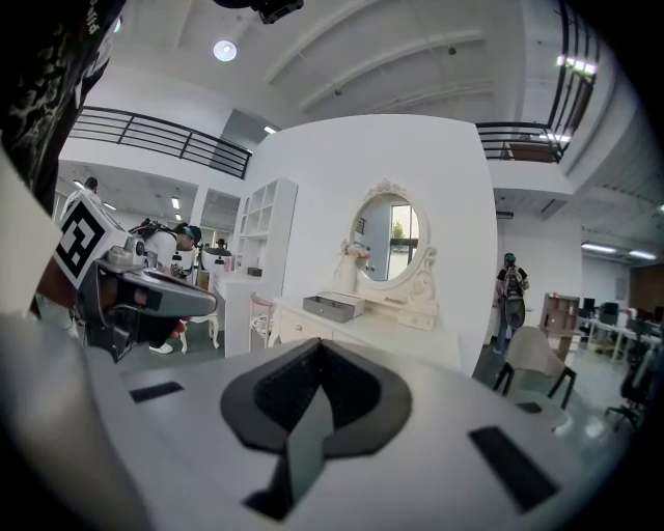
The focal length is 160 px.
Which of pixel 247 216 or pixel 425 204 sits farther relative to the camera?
pixel 247 216

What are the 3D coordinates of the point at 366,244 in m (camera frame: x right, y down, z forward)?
(0.280, -0.154, 1.039)

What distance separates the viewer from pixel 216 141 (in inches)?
104.80

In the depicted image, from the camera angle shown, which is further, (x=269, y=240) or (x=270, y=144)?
(x=270, y=144)

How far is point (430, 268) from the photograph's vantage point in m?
0.737

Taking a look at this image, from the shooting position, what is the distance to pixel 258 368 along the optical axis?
64 mm

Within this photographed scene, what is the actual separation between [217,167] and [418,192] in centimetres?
423.4

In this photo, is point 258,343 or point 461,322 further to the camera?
point 258,343

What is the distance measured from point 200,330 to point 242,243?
1252mm

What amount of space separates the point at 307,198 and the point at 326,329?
1.279 m

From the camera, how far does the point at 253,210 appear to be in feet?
6.034

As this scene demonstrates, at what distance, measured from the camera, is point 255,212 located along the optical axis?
1754 millimetres

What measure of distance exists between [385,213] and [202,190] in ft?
11.610

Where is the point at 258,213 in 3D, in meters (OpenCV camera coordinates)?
(-0.803, -0.648, 1.751)

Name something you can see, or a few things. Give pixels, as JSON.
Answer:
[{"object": "grey box", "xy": [333, 304]}]

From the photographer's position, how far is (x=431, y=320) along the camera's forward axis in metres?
0.616

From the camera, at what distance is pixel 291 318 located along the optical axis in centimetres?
81.1

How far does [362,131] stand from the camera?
1.096m
